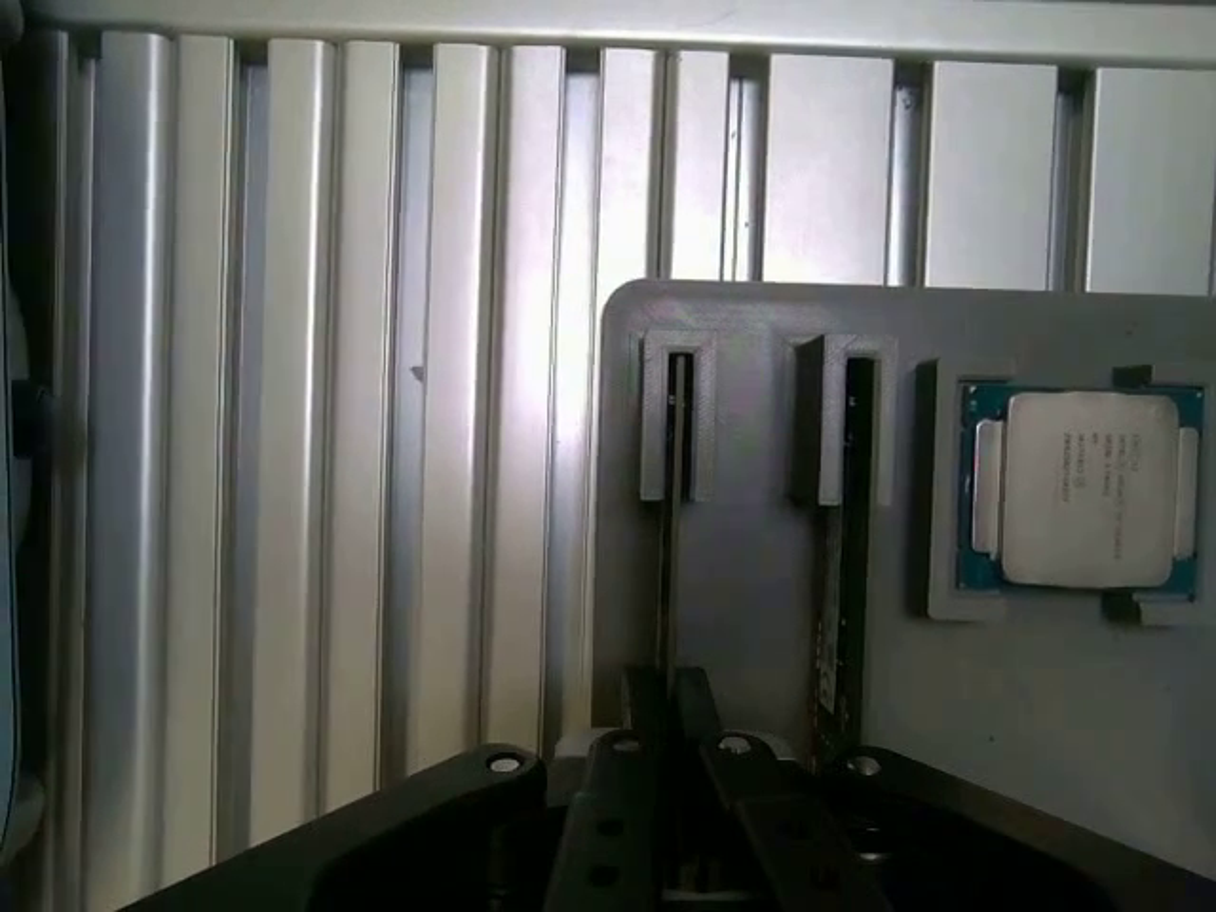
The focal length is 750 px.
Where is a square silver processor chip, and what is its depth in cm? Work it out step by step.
Location: (1091, 456)
Endpoints: (1085, 588), (1093, 392)
Span in pixels = √((1093 - 1085)² + (588 - 392)²) = 196 px
True span ≈ 4.2 cm
Depth = focal length × true span / span in pixels = 750 × 4.2 / 196 = 16.1 cm
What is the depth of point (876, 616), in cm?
17.3
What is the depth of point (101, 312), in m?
0.18
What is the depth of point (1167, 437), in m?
0.16
